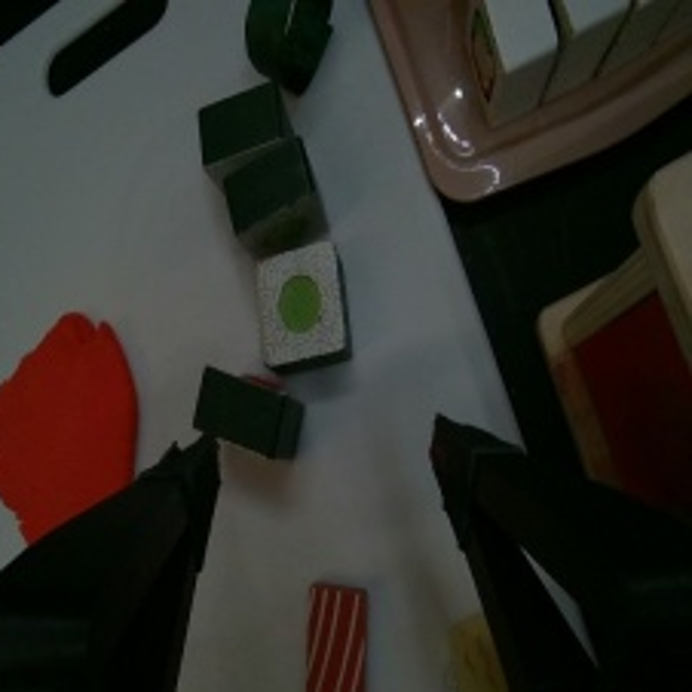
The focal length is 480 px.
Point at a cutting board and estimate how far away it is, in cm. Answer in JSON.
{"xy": [93, 185], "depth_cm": 26.6}
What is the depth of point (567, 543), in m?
0.08
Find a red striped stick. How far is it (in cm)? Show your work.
Position in the image: (335, 669)
Endpoints: (308, 682), (363, 684)
Span in pixels = √((363 − 308)² + (684 − 682)²) = 55 px
True span ≈ 2.4 cm
Depth = focal length × true span / span in pixels = 480 × 2.4 / 55 = 20.9 cm
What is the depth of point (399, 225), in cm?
22.6
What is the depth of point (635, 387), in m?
0.15
